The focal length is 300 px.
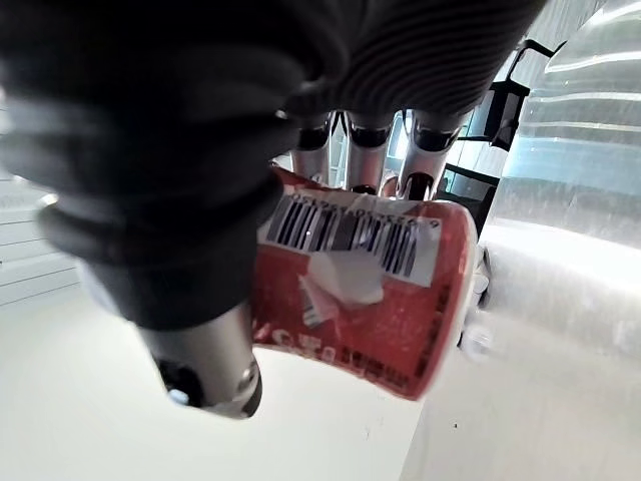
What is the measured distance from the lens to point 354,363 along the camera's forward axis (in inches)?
3.46

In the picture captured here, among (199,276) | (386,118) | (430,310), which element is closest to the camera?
(199,276)

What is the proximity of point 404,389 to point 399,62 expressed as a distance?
0.085 m

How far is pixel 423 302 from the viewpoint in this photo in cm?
8.5

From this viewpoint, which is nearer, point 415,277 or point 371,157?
point 415,277

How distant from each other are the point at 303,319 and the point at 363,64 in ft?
0.225

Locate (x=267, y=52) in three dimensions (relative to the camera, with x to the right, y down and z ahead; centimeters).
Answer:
(-0.7, -3.1, 4.8)

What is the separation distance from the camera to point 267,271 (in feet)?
0.308

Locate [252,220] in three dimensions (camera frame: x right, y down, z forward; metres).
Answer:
(-0.012, -0.006, 0.061)

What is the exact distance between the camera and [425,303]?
0.279 feet

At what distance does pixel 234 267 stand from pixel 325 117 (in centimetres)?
8.8

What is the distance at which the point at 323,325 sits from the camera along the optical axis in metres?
0.089

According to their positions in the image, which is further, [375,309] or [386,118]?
[386,118]

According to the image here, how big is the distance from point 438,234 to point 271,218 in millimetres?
50

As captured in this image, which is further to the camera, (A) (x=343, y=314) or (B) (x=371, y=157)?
(B) (x=371, y=157)

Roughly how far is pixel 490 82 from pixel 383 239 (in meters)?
0.050

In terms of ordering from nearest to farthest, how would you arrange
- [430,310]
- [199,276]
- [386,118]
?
[199,276], [430,310], [386,118]

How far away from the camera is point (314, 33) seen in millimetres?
50

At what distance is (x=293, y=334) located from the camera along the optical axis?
0.299 ft

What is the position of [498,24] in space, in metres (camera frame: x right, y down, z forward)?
(0.038, -0.046, 0.061)

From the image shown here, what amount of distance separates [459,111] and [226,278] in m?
0.084

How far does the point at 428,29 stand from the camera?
62 millimetres

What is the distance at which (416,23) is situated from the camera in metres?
0.061
